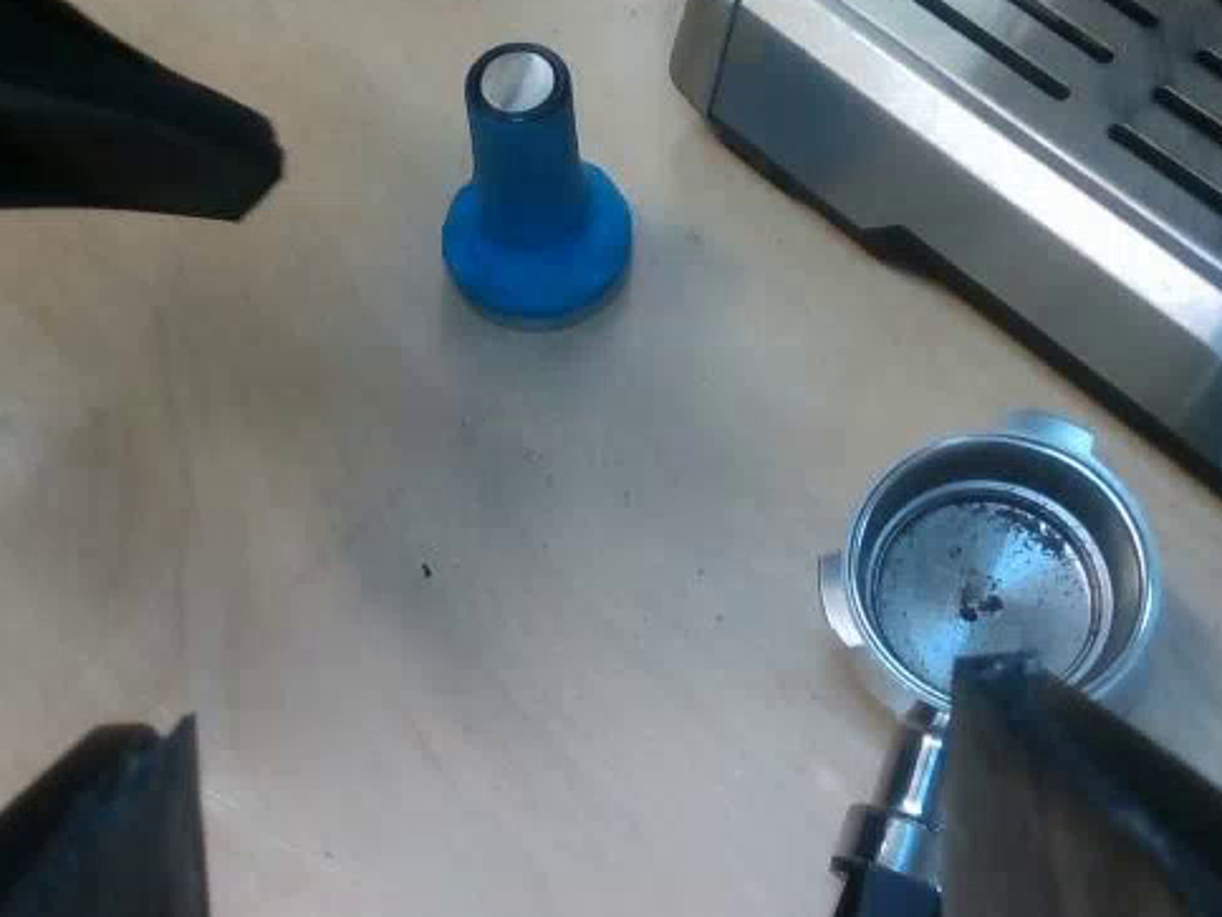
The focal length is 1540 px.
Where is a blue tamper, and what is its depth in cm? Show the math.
Position in the image: (536, 231)
Endpoints: (537, 46), (537, 324)
Apparent size = 324 - 46 = 278 px
True size ≈ 7.3 cm
Distance = focal length · true size / apparent size = 1540 · 7.3 / 278 = 40.4 cm
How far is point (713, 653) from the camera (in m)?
0.366
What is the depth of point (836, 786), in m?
0.349
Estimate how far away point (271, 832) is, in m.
0.354
